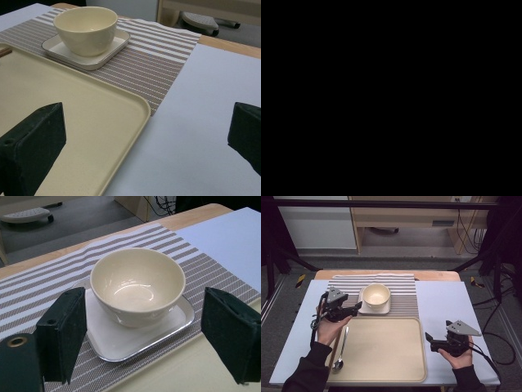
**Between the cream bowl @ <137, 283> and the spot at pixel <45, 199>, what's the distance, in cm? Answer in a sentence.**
Taking depth into account, the cream bowl @ <137, 283> and the spot at pixel <45, 199> are 120.6 cm apart.

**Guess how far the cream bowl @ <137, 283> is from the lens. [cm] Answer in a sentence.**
The range from the camera to the cream bowl @ <137, 283> is 31.5 cm.

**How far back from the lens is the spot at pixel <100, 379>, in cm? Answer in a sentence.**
From where the picture was taken, the spot at pixel <100, 379> is about 23.2 cm away.

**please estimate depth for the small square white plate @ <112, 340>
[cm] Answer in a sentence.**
The small square white plate @ <112, 340> lies at roughly 26.5 cm from the camera.

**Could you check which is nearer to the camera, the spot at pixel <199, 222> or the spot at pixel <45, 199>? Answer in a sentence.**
Of the spot at pixel <199, 222> and the spot at pixel <45, 199>, nearest the camera position is the spot at pixel <199, 222>.

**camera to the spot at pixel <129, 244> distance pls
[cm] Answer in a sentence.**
From the viewpoint of this photo, the spot at pixel <129, 244> is 42.1 cm away.

